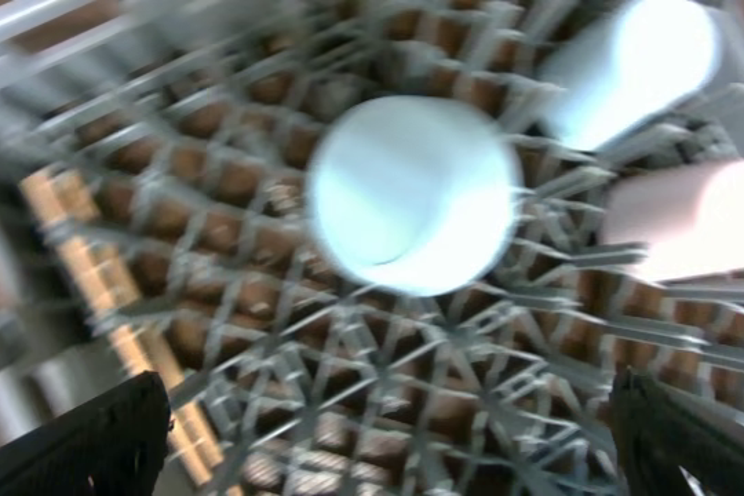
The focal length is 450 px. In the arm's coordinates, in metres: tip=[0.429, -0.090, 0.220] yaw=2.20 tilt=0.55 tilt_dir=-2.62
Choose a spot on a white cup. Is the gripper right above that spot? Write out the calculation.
White cup: at (415, 178)
Going straight down, the gripper lands at: (359, 334)
Offset right in the picture: about 0.024 m
Offset up in the picture: about 0.082 m
Picture right, in the arm's axes = (cos(yaw), sin(yaw)) = (cos(2.20), sin(2.20)) = (-0.589, 0.808)
Picture up, in the arm's axes = (-sin(yaw), cos(yaw)) = (-0.808, -0.589)
Move = offset right * picture right + offset up * picture up = 0.024 * (-0.589, 0.808) + 0.082 * (-0.808, -0.589) = (-0.080, -0.029) m
Goal = tip + move = (0.429, -0.090) + (-0.080, -0.029) = (0.349, -0.119) m
Length of the move = sqrt((-0.080)^2 + (-0.029)^2) = 0.085 m
Lined up (within 0.02 m)? 0.085 >= 0.02, so no
